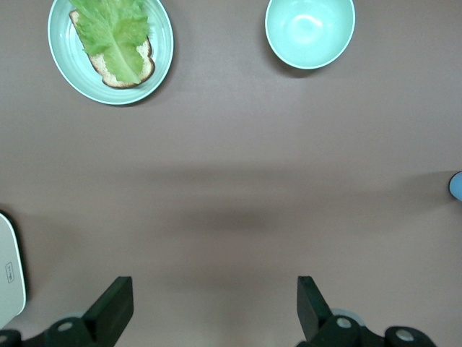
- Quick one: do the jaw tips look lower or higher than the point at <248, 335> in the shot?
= higher
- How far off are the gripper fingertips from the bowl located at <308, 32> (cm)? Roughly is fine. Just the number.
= 43
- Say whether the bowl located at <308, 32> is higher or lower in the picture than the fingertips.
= higher
